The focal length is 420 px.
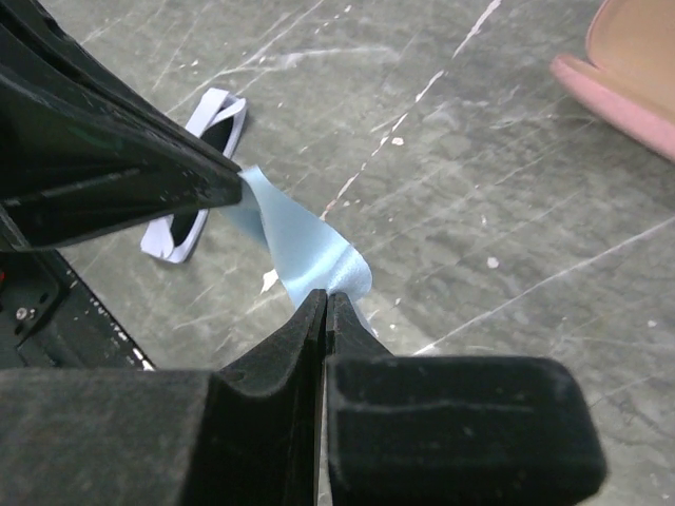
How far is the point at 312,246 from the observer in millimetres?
165

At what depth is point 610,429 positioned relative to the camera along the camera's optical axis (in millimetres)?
243

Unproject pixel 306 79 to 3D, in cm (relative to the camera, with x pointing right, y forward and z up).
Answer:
(-3.2, 34.0, 14.0)

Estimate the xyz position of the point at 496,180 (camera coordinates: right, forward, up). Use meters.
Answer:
(0.104, 0.286, 0.048)

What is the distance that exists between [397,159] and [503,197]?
0.264ft

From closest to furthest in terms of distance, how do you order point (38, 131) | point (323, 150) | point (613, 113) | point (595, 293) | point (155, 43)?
point (38, 131) → point (613, 113) → point (595, 293) → point (323, 150) → point (155, 43)

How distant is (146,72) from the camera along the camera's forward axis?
38.7cm

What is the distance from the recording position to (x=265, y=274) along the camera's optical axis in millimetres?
318

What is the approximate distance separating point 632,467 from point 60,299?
440 mm

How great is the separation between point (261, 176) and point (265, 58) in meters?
0.228

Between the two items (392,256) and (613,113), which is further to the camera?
(392,256)

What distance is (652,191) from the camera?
0.855 feet

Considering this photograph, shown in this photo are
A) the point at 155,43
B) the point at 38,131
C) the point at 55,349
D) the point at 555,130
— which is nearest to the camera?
the point at 38,131

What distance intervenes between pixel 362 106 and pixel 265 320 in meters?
0.181

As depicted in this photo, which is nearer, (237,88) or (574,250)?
(574,250)

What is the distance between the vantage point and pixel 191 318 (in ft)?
1.072

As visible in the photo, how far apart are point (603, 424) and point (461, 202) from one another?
0.161 m

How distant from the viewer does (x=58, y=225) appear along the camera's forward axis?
0.153 metres

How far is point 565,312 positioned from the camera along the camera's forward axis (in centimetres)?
26.0

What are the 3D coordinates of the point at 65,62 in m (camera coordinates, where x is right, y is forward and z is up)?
(-0.091, 0.133, 0.061)

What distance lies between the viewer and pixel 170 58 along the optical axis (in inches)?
15.05

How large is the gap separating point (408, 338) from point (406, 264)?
0.051 metres

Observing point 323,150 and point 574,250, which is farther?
point 323,150
